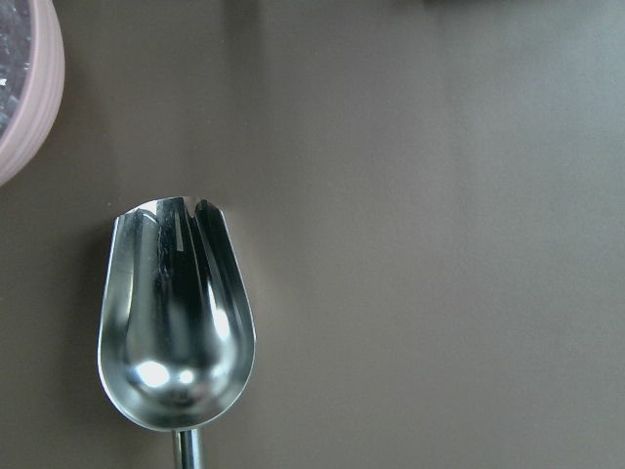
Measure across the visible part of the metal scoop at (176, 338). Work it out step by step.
Real size ≈ 15.1 cm
Endpoints: (167, 429), (192, 198)
Apparent size = √((192 − 167)² + (429 − 198)²) = 232 px
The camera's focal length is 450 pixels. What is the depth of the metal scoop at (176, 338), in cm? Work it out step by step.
Distance from the camera = focal length × real size ÷ apparent size = 450 × 15.1 ÷ 232 = 29.3 cm
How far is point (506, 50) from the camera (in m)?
0.326
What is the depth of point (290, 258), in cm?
32.3
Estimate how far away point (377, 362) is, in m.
0.329
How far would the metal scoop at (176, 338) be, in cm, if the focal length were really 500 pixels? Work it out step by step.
Distance from the camera = focal length × real size ÷ apparent size = 500 × 15.1 ÷ 232 = 32.5 cm
